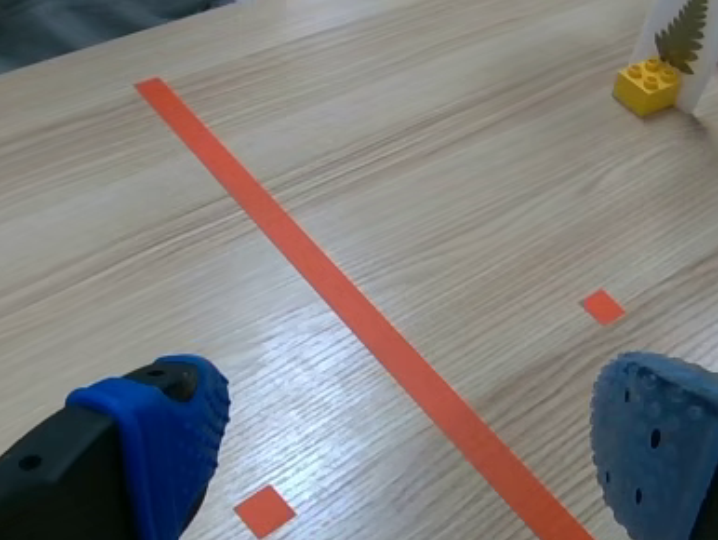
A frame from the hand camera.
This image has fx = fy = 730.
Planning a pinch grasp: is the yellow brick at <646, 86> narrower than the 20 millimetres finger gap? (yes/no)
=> no
